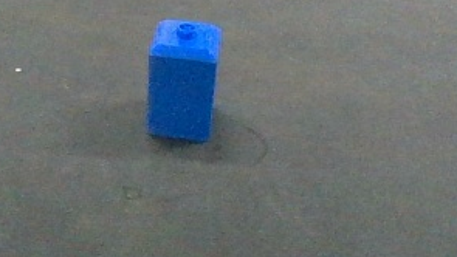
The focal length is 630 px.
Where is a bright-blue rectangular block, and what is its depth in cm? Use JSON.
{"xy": [186, 48], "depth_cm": 41.1}
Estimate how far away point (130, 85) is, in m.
0.50
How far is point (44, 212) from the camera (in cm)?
37.8
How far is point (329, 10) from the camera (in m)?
0.64
